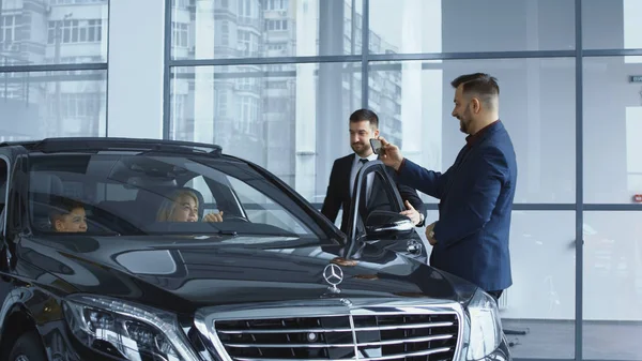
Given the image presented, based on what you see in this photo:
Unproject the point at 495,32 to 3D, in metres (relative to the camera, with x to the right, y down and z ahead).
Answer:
(1.73, -1.46, 9.99)

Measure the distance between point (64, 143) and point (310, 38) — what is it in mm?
5480

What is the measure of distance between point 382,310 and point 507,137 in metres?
1.90

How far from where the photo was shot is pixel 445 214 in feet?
16.9

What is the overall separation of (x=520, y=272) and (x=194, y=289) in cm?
664

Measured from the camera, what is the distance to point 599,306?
9555mm

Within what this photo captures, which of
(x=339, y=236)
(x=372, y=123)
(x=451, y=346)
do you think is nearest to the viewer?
(x=451, y=346)

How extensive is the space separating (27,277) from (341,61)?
656 cm

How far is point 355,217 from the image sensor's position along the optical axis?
5.48m

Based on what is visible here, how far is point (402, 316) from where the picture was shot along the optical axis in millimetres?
3635

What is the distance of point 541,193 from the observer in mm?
9758

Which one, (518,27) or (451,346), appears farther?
(518,27)

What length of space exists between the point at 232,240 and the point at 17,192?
101 centimetres

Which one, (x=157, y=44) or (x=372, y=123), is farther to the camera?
(x=157, y=44)

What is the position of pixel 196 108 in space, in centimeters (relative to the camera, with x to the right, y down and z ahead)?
(-131, -75, 1056)

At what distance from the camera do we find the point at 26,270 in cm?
401

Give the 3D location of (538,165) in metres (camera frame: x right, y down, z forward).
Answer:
(2.12, -0.15, 9.82)

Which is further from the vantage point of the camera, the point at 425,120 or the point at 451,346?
the point at 425,120

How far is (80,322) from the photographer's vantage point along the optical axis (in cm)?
343

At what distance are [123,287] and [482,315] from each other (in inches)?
54.1

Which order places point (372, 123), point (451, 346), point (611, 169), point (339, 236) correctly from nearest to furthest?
point (451, 346) → point (339, 236) → point (372, 123) → point (611, 169)

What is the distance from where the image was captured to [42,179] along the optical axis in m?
4.70

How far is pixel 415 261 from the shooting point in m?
4.55
